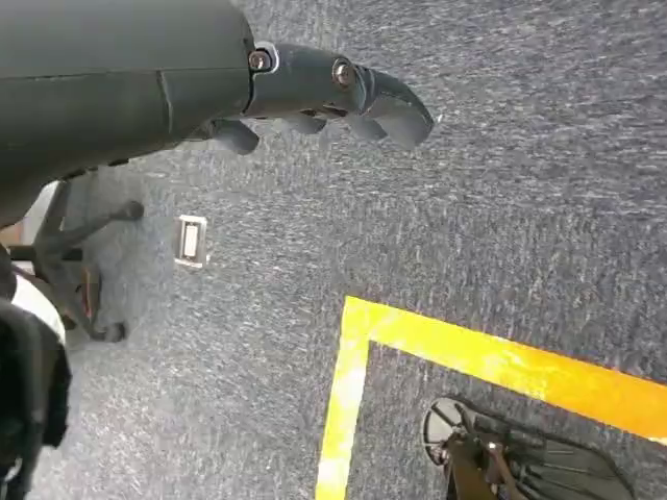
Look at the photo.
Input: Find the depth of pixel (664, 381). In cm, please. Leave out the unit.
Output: 38.9
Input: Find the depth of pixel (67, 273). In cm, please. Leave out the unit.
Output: 89.4
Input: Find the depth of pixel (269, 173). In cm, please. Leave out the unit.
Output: 66.2
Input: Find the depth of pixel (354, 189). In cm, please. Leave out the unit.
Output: 57.4
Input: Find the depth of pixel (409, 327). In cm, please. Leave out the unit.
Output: 52.7
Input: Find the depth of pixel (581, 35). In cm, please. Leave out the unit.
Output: 43.7
